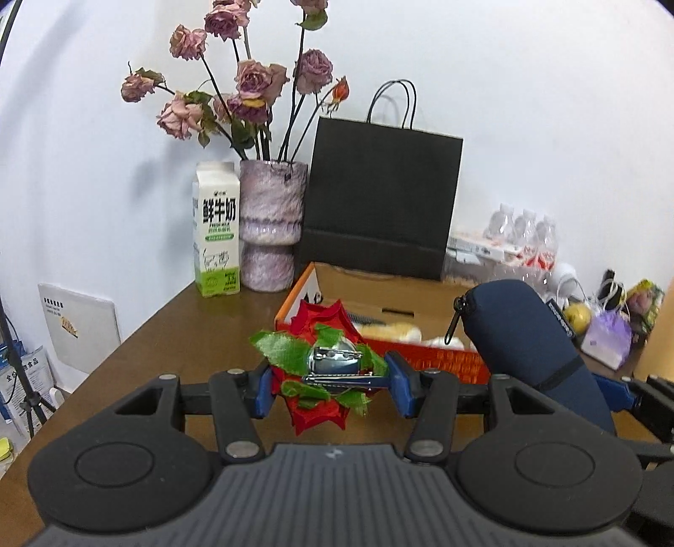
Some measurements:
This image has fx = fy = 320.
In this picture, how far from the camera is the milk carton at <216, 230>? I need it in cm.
~49.3 centimetres
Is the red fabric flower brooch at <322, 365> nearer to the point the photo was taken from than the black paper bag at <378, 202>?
yes
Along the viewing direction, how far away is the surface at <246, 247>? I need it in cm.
~56.5 centimetres
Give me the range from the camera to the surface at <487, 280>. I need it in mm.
~553 millimetres
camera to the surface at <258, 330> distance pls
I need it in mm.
~445 millimetres
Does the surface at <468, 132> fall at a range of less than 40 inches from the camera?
yes
